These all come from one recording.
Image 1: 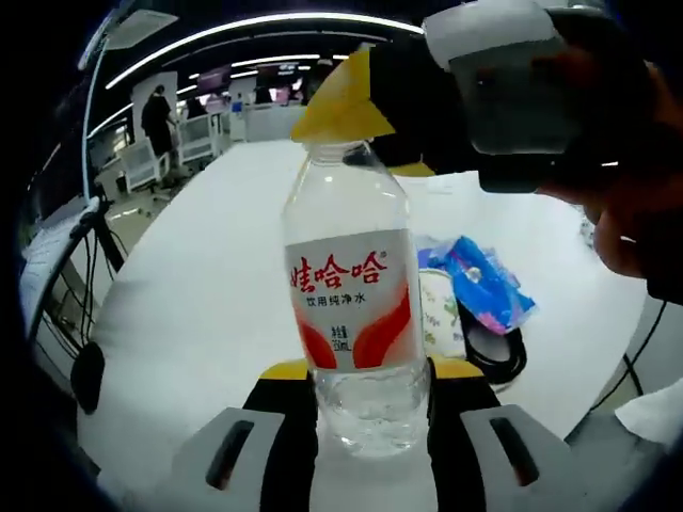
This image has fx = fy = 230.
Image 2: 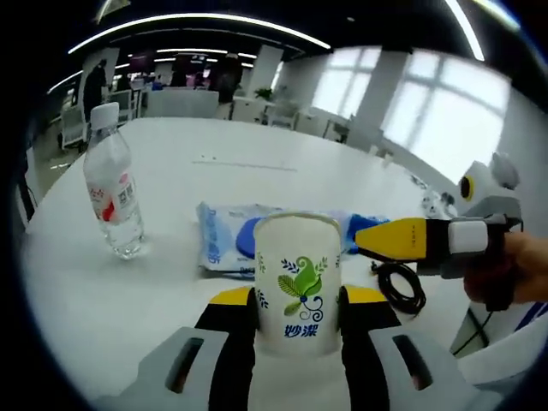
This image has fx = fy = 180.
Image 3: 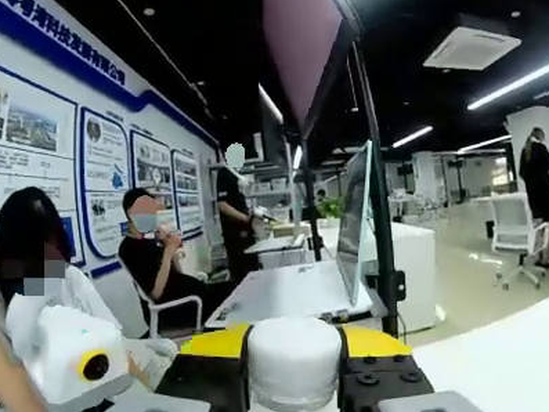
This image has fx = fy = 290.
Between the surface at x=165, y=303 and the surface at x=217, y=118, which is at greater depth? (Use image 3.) The surface at x=217, y=118.
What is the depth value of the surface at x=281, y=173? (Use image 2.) About 0.473 m.
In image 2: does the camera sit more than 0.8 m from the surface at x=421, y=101 Yes.
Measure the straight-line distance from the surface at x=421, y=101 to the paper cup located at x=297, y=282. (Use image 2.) About 2.806 m.
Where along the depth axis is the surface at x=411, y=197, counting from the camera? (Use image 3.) About 4.828 m.
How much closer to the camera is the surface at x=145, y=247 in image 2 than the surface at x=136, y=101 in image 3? 2.318 m.
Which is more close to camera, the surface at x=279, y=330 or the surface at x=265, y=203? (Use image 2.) The surface at x=279, y=330.
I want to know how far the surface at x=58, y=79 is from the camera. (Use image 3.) About 1.368 m.
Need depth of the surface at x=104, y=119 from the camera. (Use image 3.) About 1.956 m.
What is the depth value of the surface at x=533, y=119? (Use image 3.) About 3.508 m.
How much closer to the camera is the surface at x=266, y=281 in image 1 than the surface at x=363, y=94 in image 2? 2.304 m.
